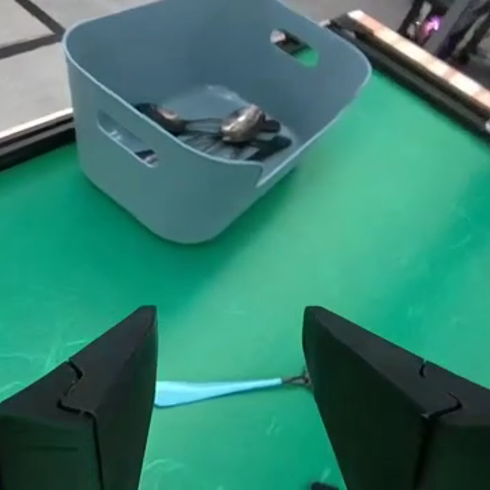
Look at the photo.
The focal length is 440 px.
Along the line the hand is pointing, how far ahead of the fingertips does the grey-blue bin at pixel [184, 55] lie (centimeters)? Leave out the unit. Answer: 41.1
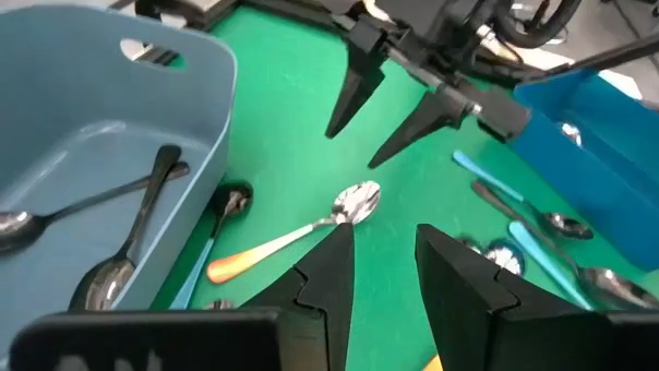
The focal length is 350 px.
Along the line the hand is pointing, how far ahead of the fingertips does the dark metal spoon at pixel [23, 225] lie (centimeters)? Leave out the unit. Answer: 13.4
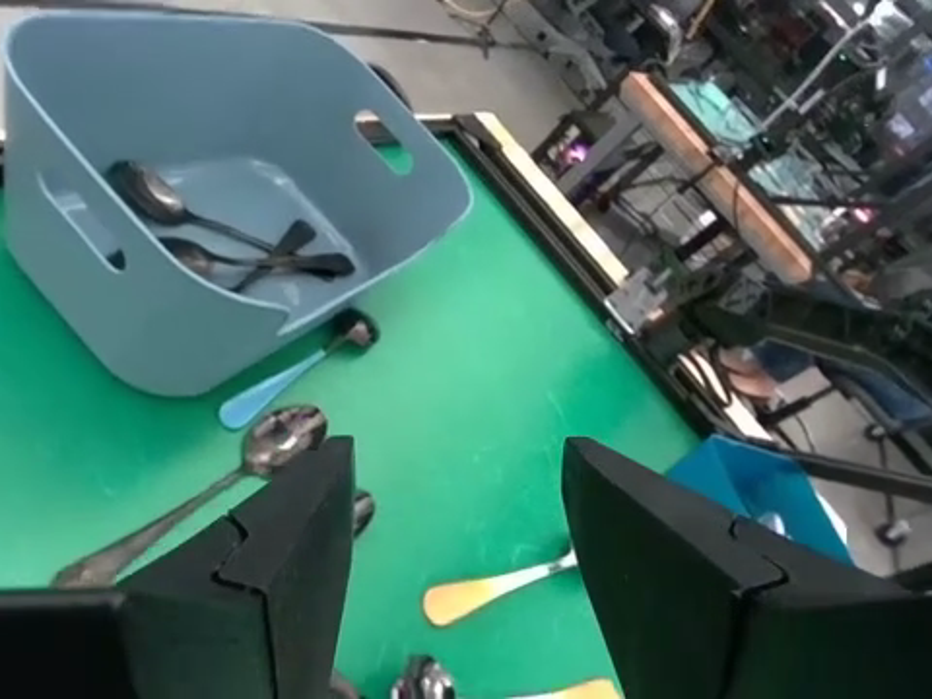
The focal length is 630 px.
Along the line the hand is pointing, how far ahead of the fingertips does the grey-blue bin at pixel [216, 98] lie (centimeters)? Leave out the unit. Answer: 37.0
